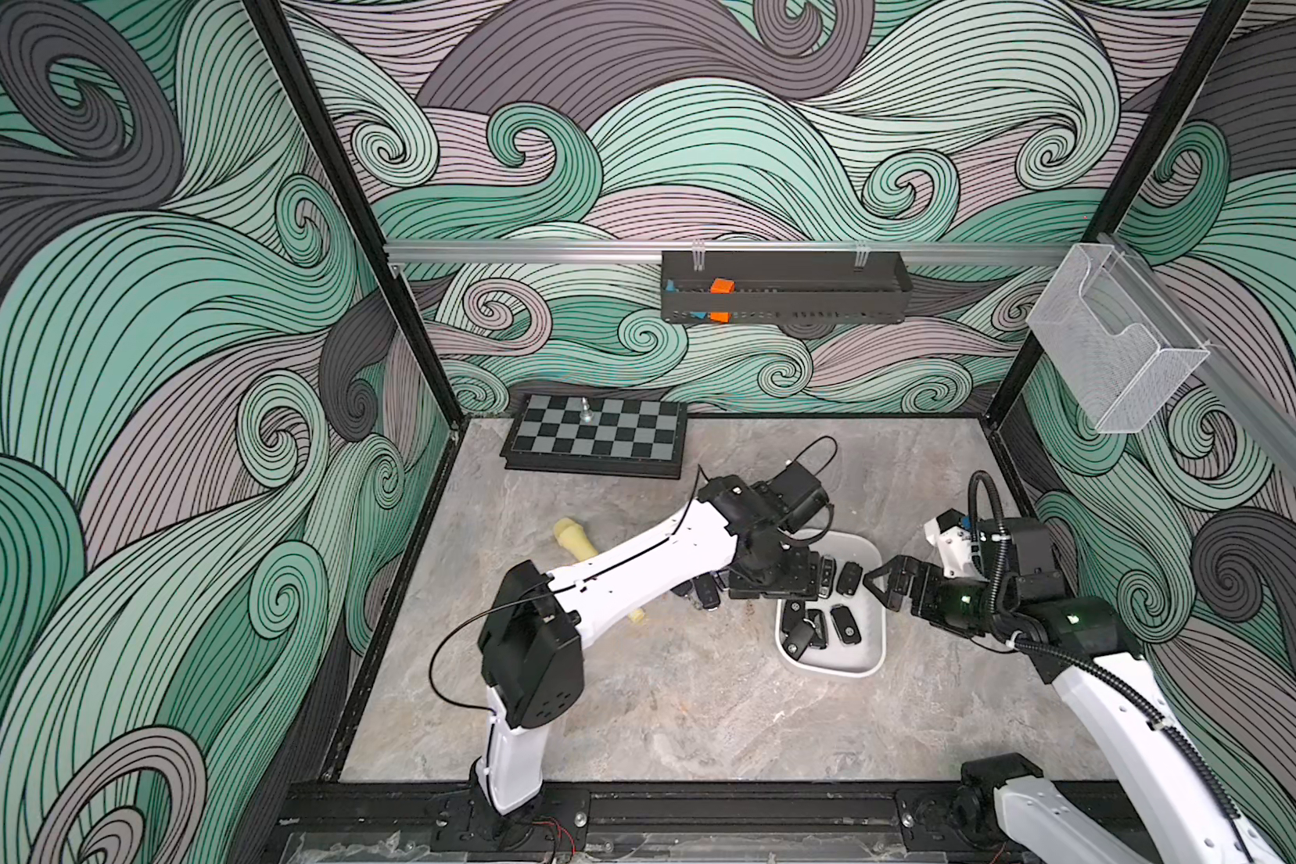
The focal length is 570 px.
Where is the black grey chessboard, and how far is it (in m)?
(590, 435), 1.154 m
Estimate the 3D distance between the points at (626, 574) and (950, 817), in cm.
59.1
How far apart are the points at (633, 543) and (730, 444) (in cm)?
68.6
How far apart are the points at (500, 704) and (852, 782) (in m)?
0.53
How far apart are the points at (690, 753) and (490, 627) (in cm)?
43.7
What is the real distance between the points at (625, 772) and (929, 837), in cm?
40.8
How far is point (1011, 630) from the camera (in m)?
0.54
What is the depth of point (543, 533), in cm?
105.5
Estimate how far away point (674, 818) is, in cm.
76.2
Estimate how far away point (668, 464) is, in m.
1.12
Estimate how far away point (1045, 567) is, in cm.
56.5
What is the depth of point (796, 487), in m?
0.64
